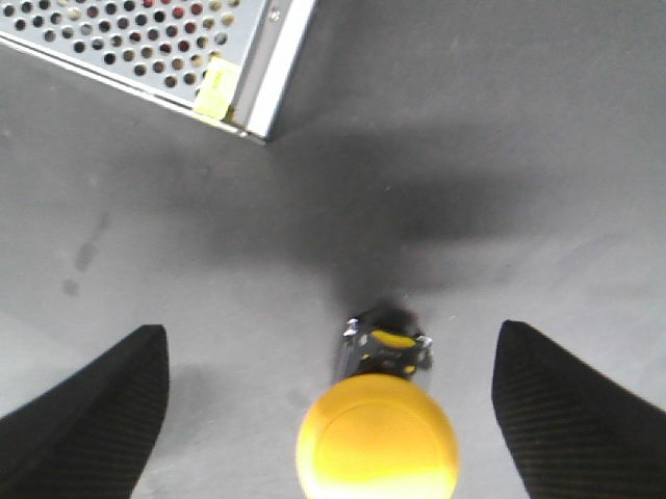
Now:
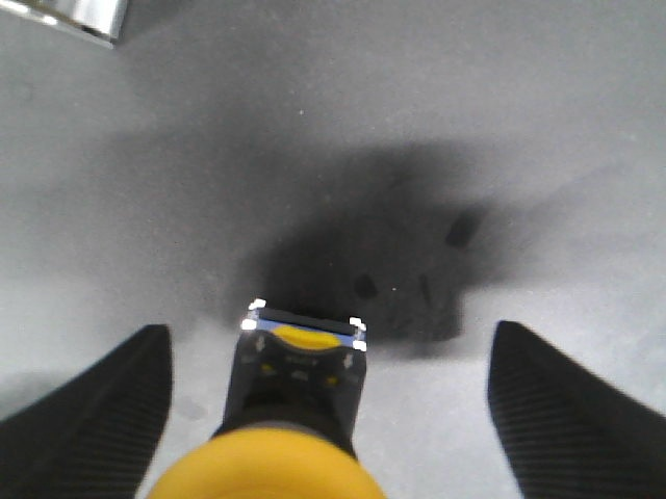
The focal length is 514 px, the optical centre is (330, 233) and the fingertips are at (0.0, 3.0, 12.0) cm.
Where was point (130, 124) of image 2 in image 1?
[272, 198]
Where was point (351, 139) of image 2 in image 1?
[422, 207]
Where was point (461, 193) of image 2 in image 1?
[503, 248]
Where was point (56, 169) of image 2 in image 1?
[223, 228]
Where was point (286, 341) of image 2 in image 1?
[380, 340]
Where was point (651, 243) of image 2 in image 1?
[651, 292]
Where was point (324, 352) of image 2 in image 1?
[405, 349]
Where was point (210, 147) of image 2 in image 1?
[325, 212]
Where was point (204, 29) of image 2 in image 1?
[324, 133]
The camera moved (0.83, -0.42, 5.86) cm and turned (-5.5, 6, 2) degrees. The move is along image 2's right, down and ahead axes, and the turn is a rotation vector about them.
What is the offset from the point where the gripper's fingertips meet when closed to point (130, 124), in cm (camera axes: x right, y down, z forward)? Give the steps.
Match in image 1: (272, 198)
Lens distortion: small
With the camera's turn undone = (272, 198) rotated by (5.5, -6, -2) degrees = (214, 150)
Disparity in x = 214 − 130 = 84 px
Pixels from centre = 214 − 330 = -116 px
Depth = (focal length × move right − pixels from centre × move ahead) ÷ disparity = (514 × 0.83 − (-116) × 5.86) ÷ 84 = (426.62 − (-679.76)) ÷ 84 = 1106.38 ÷ 84 = 13.2 cm
Right of the camera = (x − centre x) × depth ÷ focal length = (130 − 330) × 13.2 ÷ 514 = -5.1 cm
Down from the camera = (y − centre y) × depth ÷ focal length = (124 − 233) × 13.2 ÷ 514 = -2.8 cm
From the fingertips = (right, down, depth) − fingertips = (-5.1, -2.8, 13.2) − (0.0, 3.0, 12.0) = (-5.1, -5.8, 1.2) cm
Between the fingers? no
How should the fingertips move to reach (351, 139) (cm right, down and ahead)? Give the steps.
Match in image 1: (422, 207)
Lens distortion: small, but the shift is too small to rely on once the turn is undone
Depth ≈ 13.9 cm
Right of the camera = (x − centre x) × depth ÷ focal length = (351 − 330) × 13.9 ÷ 514 = 0.6 cm
Down from the camera = (y − centre y) × depth ÷ focal length = (139 − 233) × 13.9 ÷ 514 = -2.5 cm
From the fingertips = (right, down, depth) − fingertips = (0.6, -2.5, 13.9) − (0.0, 3.0, 12.0) = (0.6, -5.5, 1.9) cm
Between the fingers? no
